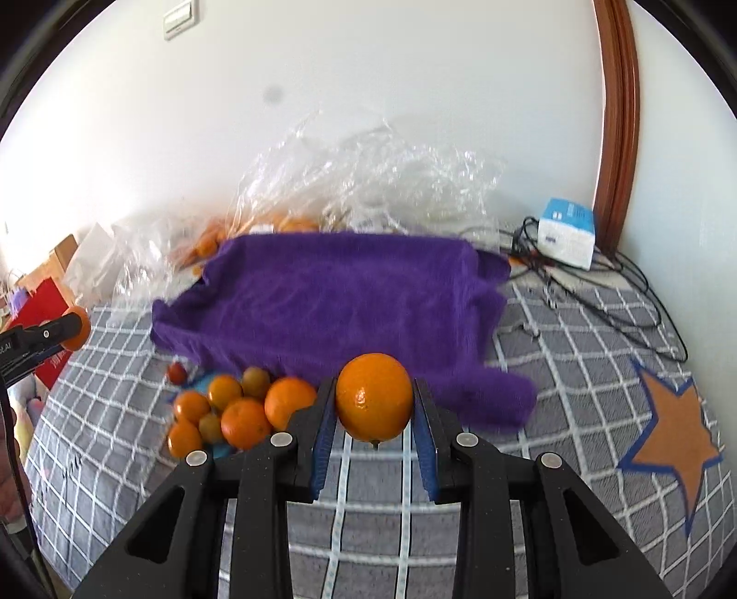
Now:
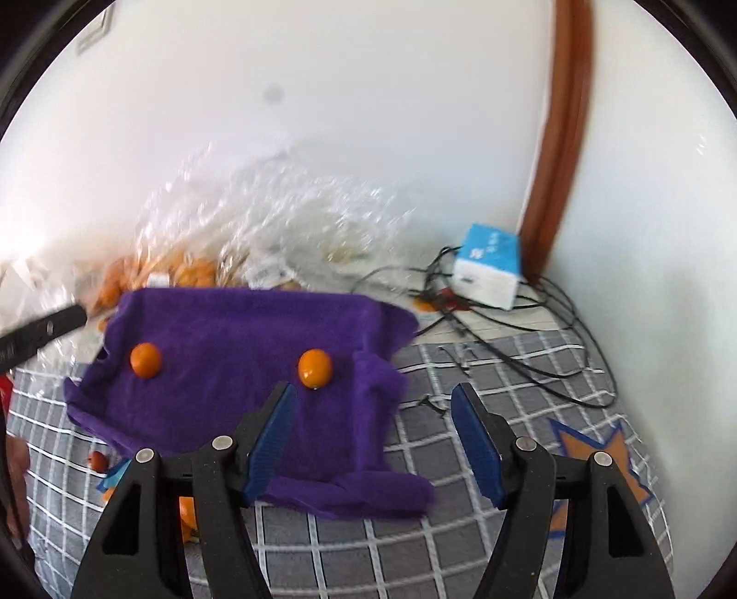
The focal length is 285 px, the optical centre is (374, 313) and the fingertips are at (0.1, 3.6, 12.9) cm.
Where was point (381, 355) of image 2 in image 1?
[480, 278]
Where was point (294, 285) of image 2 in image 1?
[397, 232]
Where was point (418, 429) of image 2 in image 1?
[513, 349]
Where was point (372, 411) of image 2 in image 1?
[474, 319]
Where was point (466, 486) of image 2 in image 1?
[561, 401]
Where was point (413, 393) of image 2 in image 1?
[508, 321]
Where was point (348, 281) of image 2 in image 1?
[446, 234]
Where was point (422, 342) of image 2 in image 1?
[514, 283]
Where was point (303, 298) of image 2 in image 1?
[406, 240]
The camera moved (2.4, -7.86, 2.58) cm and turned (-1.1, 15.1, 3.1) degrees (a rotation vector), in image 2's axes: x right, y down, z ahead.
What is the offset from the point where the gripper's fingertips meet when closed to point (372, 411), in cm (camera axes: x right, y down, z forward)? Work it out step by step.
In image 1: (474, 319)
Lens distortion: small
Without the rotation = (474, 319) rotated by (1.1, -15.1, -3.1) degrees = (395, 310)
Shift in y = 310 - 411 = -101 px
Pixels from centre = 310 - 313 = -3 px
Depth = (focal length * move down - pixels from centre * move ahead) / shift = (285 * (-7.86) - (-3) * 2.58) / (-101) = (-2240.1 - (-7.74)) / (-101) = -2232.36 / (-101) = 22.1 cm
Right of the camera ~ -0.1 cm
Down from the camera ~ 7.9 cm
Offset = (right, down, depth) - fingertips = (-0.1, 7.9, 22.1) - (0.1, 3.6, 12.9) = (-0.2, 4.3, 9.2) cm
If I closed now, would that point be between the fingertips? no
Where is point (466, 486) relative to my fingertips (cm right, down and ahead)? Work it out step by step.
In image 1: (561, 401)
Lens distortion: too large to triangulate
Depth ~ 18.7 cm
Right of the camera ~ 7.3 cm
Down from the camera ~ 13.7 cm
Offset = (right, down, depth) - fingertips = (7.3, 13.7, 18.7) - (0.1, 3.6, 12.9) = (7.2, 10.1, 5.8) cm
If I closed now, would that point be between the fingertips? no
